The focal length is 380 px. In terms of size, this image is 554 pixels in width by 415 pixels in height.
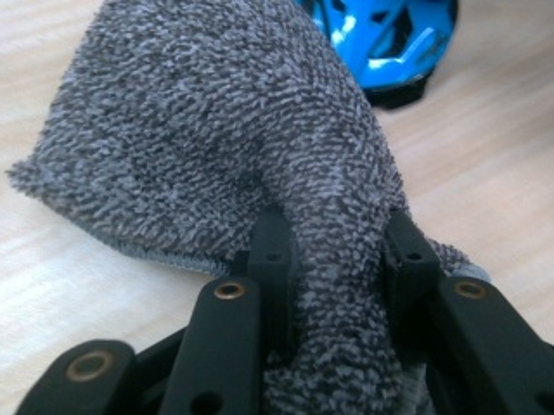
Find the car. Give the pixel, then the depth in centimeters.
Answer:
(383, 35), 12.0 centimeters

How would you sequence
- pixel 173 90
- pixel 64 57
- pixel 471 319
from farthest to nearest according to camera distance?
pixel 64 57 → pixel 173 90 → pixel 471 319

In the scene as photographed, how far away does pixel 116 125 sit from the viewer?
0.080m

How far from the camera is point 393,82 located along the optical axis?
0.123 meters

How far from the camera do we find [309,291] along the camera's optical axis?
75 millimetres

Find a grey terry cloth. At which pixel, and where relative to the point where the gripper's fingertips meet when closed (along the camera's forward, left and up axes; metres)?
[220, 128], offset (-0.031, 0.027, 0.025)

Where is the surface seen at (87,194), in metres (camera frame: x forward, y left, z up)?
(0.079, 0.039, 0.003)

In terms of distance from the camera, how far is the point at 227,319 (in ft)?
0.201

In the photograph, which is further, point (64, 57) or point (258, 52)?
point (64, 57)

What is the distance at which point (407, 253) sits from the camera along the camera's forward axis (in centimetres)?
7.1

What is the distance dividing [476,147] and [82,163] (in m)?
0.131

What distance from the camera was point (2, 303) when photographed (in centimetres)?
11.1

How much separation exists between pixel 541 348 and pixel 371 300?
1.16 inches

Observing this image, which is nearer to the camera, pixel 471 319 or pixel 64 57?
pixel 471 319

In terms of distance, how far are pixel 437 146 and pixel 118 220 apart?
0.366 ft

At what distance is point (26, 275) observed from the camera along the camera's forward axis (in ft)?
0.373

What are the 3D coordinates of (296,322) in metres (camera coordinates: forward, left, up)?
(0.075, -0.004, -0.023)

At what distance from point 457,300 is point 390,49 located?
89 millimetres

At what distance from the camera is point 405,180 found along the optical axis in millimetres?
132
